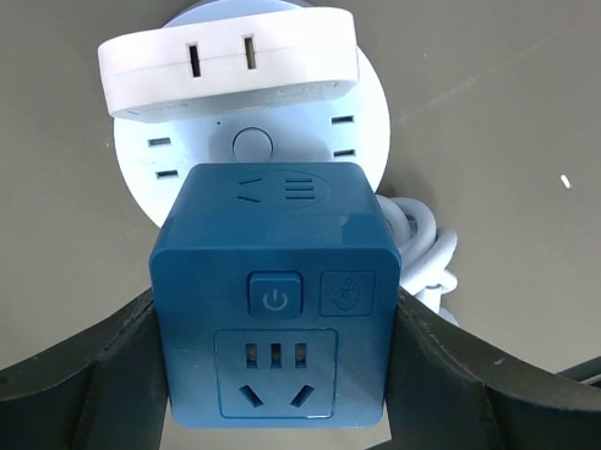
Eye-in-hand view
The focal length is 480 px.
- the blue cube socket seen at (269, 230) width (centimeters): 5.8
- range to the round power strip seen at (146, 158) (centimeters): 17.7
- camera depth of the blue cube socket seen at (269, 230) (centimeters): 11.5
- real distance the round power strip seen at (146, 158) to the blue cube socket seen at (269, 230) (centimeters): 8.2
